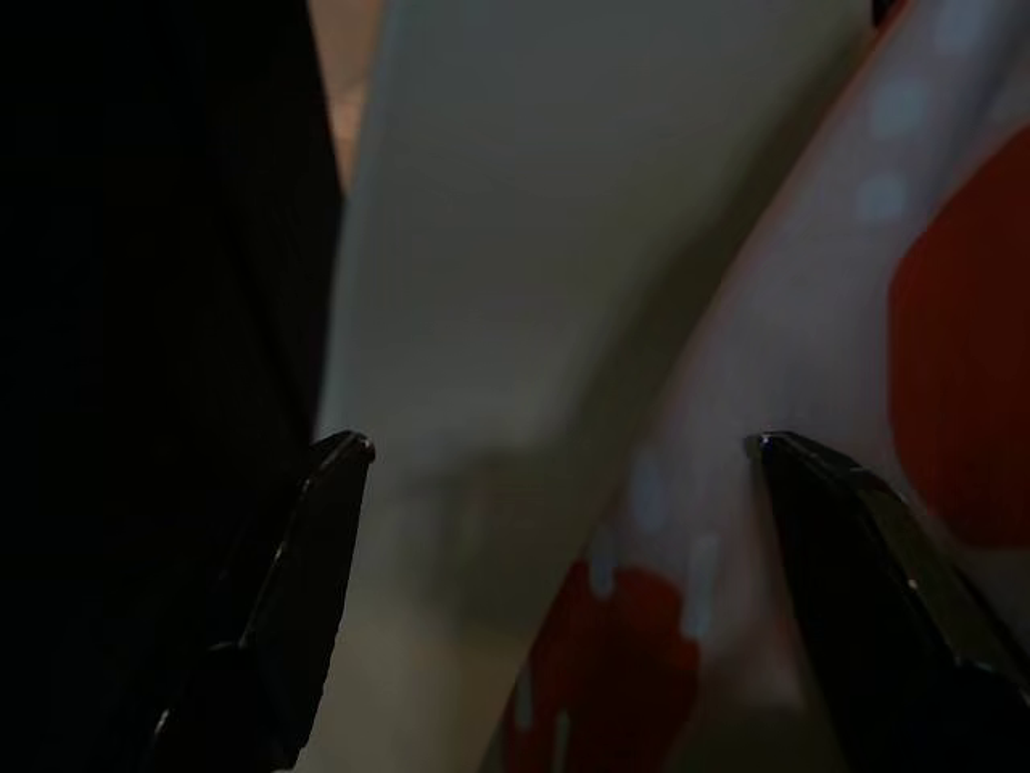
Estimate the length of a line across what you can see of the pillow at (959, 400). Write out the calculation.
Actual span ≈ 5.9 cm
Endpoints: (959, 189), (959, 538)
Span in pixels = 538 − 189 = 349 px
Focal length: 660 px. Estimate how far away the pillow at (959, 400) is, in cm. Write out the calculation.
Distance = focal length × actual span ÷ span in pixels = 660 × 5.9 ÷ 349 = 11.2 cm
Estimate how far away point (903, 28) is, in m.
0.112
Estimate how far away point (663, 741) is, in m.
0.109
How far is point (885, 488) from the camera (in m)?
0.087
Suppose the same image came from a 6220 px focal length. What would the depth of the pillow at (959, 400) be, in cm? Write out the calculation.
Distance = focal length × actual span ÷ span in pixels = 6220 × 5.9 ÷ 349 = 105.2 cm
